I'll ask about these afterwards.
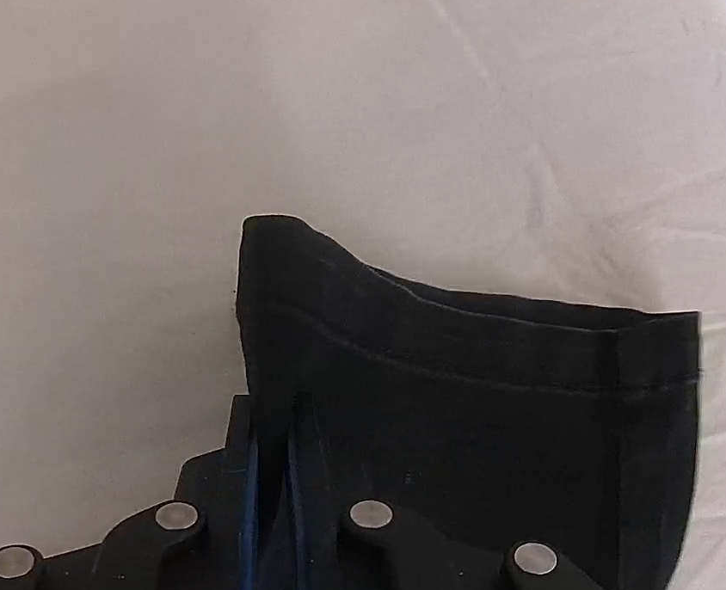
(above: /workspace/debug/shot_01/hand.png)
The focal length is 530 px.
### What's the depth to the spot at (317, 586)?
around 6.9 cm

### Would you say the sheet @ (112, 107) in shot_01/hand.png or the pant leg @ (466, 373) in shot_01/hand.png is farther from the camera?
the sheet

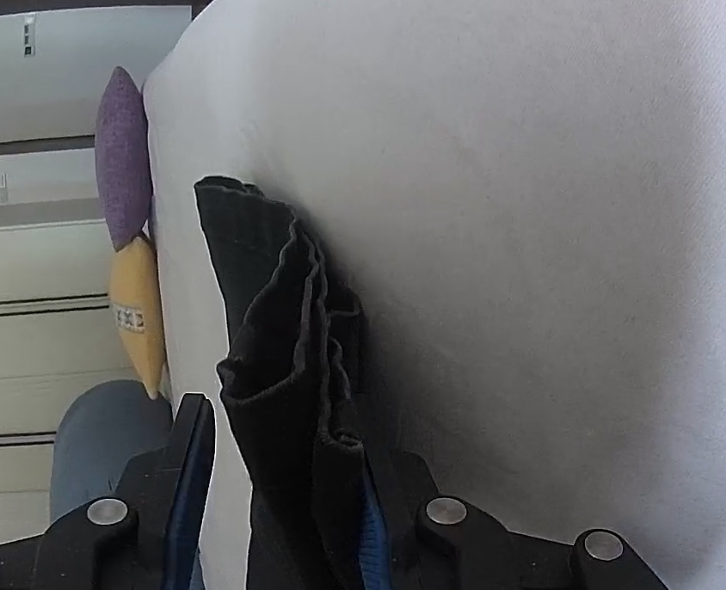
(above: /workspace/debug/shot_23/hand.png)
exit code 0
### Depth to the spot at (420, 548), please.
around 7.9 cm

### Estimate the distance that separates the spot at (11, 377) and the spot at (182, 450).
around 258.7 cm

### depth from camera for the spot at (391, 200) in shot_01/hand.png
around 17.0 cm

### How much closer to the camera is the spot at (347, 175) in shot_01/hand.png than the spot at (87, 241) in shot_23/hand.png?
183.6 cm

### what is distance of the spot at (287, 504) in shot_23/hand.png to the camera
around 11.5 cm

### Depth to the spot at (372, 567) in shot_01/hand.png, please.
around 7.3 cm

